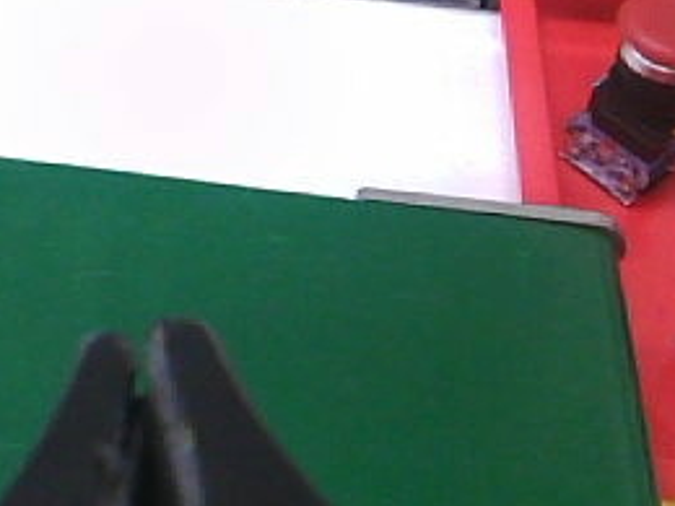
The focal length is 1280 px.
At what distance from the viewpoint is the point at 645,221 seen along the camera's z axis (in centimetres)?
49.4

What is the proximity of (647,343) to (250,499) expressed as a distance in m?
0.389

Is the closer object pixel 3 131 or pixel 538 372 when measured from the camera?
pixel 538 372

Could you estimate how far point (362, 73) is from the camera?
523 millimetres

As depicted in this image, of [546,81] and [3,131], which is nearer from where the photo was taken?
[3,131]

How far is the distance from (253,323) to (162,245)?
0.035 m

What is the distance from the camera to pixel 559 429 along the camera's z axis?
0.356 m

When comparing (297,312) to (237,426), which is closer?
(237,426)

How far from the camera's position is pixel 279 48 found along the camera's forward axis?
525 mm

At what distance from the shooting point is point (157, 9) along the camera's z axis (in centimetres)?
52.8

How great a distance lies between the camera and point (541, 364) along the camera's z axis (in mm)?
367

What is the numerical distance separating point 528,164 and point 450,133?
5.3 cm

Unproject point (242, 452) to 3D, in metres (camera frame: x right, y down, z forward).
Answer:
(-0.007, 0.014, 0.093)

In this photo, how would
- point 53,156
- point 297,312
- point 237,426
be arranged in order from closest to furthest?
point 237,426 → point 297,312 → point 53,156

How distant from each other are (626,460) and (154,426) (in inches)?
10.79

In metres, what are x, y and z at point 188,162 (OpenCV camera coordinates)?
(-0.056, -0.034, 0.481)

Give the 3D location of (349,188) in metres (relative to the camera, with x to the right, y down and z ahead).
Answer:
(0.005, -0.024, 0.487)

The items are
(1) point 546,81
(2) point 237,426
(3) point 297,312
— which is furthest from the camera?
(1) point 546,81

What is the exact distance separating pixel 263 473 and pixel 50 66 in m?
0.432

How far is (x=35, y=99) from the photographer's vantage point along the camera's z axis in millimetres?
487

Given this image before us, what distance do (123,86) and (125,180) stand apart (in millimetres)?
128

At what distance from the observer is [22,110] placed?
1.585 feet

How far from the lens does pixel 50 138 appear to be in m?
0.477
